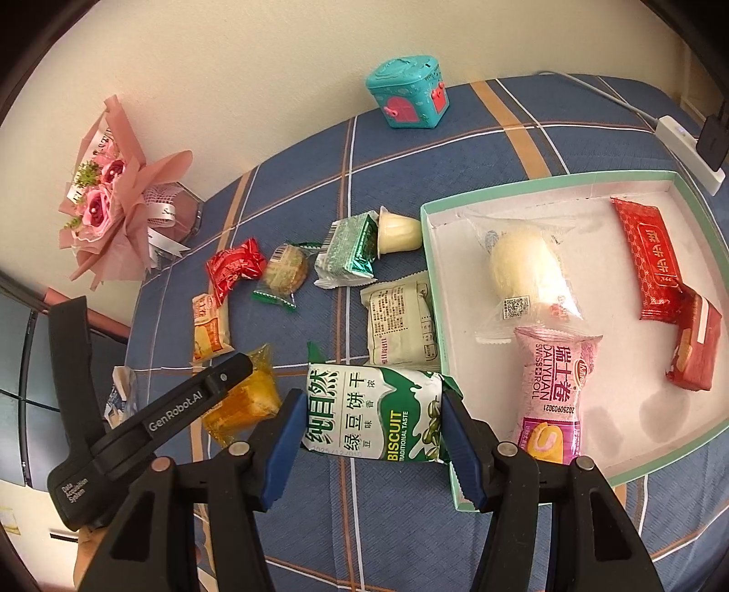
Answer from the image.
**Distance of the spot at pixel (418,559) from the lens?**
About 15.5 cm.

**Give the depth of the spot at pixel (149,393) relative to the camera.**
That's 38.2 cm.

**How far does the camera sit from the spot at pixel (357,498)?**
It's about 19.3 cm away.

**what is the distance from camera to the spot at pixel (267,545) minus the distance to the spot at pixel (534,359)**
The spot at pixel (267,545) sits 6.3 cm further back.

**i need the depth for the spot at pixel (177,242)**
The spot at pixel (177,242) sits about 41.1 cm away.

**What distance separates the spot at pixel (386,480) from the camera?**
I'd estimate 19.0 cm.

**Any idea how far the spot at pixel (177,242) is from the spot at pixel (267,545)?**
Best guess: 49.5 cm.

